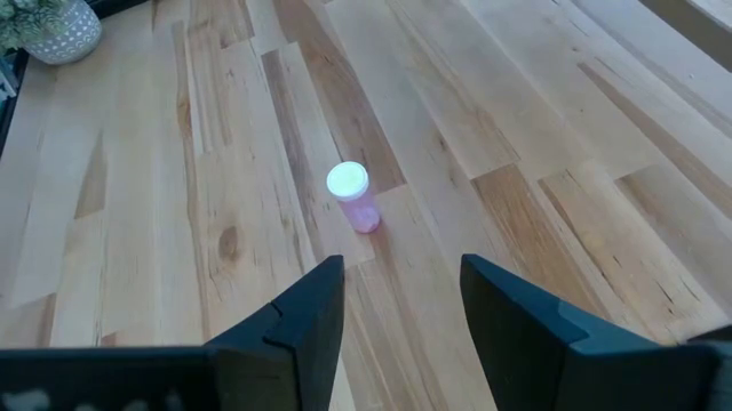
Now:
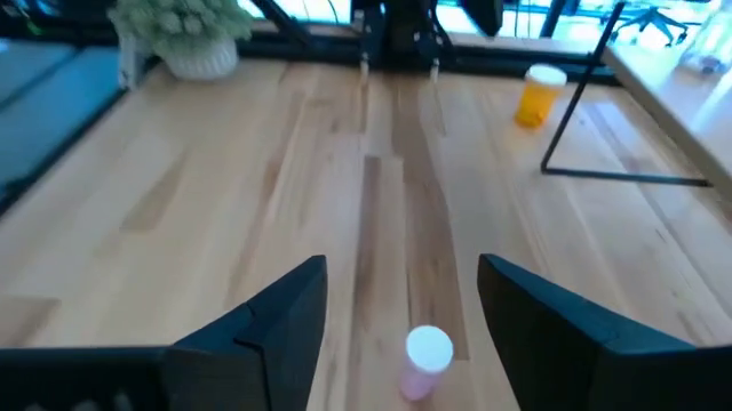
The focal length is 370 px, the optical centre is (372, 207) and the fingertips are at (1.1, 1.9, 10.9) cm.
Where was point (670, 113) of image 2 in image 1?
out of view
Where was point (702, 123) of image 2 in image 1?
out of view
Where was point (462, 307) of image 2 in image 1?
[388, 142]
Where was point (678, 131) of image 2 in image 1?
out of view
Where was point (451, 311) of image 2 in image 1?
[380, 151]
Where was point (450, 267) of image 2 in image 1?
[369, 118]
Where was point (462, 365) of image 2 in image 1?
[404, 190]
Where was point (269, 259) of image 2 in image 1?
[211, 188]
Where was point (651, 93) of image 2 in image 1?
out of view
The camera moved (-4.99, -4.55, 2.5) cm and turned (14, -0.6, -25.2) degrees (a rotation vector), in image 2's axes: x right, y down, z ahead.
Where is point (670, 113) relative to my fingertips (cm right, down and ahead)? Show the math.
Match in image 1: out of view, so can't triangulate
Depth by eye ≈ 23.8 cm
Right of the camera ≈ 19.4 cm
Down from the camera ≈ -6.2 cm
Offset = (right, down, depth) - fingertips = (19.4, -6.2, 23.8) - (1.1, 1.9, 10.9) = (18.3, -8.1, 12.9) cm
Between the fingers? no
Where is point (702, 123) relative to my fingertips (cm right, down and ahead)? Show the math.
Match in image 1: out of view, so can't triangulate
Depth by eye ≈ 22.9 cm
Right of the camera ≈ 20.7 cm
Down from the camera ≈ -5.3 cm
Offset = (right, down, depth) - fingertips = (20.7, -5.3, 22.9) - (1.1, 1.9, 10.9) = (19.6, -7.2, 12.0) cm
Between the fingers? no
